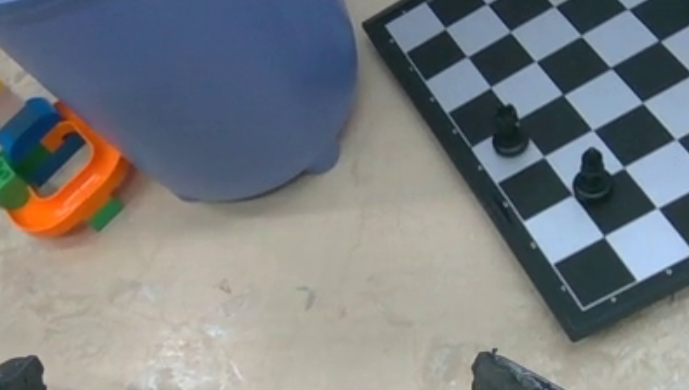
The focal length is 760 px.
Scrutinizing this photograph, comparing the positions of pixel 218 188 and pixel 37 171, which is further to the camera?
pixel 37 171

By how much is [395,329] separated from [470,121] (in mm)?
160

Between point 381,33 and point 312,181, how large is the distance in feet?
0.436

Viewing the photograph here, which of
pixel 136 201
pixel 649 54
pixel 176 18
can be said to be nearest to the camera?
pixel 176 18

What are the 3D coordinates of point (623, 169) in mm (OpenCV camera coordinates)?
(176, -15, 509)

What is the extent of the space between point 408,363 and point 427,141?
0.571 feet

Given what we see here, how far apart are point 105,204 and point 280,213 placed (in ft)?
0.526

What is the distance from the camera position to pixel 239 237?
0.596 metres

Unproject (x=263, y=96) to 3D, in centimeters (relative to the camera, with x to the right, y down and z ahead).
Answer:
(-5.4, -6.3, 49.4)

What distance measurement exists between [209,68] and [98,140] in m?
0.242

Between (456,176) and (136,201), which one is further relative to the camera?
(136,201)

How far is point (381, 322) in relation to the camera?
0.525 metres

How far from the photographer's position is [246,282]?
0.574 m

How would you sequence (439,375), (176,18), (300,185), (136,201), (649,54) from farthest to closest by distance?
(136,201), (300,185), (649,54), (439,375), (176,18)

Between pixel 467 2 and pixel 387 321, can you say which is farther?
pixel 467 2

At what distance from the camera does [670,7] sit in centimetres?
56.0

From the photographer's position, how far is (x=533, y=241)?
50.3 cm

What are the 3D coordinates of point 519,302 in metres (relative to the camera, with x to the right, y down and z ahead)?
(0.113, 0.071, 0.505)

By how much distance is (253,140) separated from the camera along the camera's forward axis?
522 mm

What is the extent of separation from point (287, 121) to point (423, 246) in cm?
13.0

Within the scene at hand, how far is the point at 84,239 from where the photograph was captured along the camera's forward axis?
2.117 ft

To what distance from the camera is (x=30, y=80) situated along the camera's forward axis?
2.555 ft

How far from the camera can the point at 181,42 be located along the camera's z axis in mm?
426
